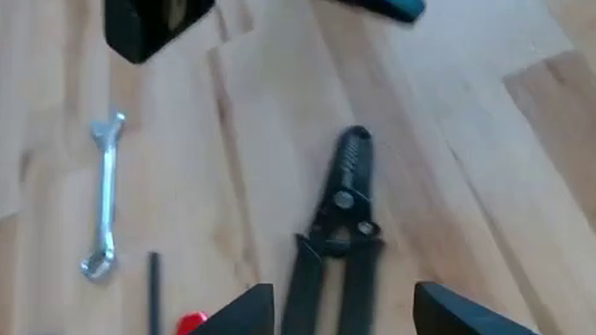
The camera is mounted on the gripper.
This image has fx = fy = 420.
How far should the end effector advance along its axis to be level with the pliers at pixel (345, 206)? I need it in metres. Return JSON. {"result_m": 0.126}
